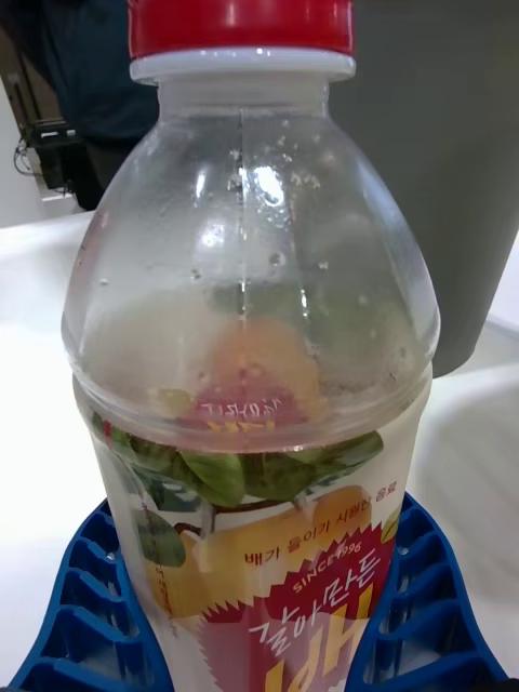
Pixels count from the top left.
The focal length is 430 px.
Operator: Which is closer: pixel x=32, y=210, pixel x=25, y=537?
Robot: Pixel x=25, y=537.
Operator: Of pixel x=32, y=216 and pixel x=446, y=487, which one is farther from the camera?
Robot: Pixel x=32, y=216.
Operator: Give an estimate of the distance between pixel x=461, y=276 and pixel x=65, y=282. Use centimetres.
Robot: 42.9 cm.
Operator: i need the depth for pixel x=65, y=282
Use centimetres.
Robot: 50.3 cm.
Operator: Please identify which of pixel x=503, y=382 and pixel x=461, y=276 is nearest the camera.
Robot: Pixel x=461, y=276.
Operator: Length of the straight line joining pixel x=32, y=210 and pixel x=446, y=487 in centimetres?
Robot: 322.3 cm.
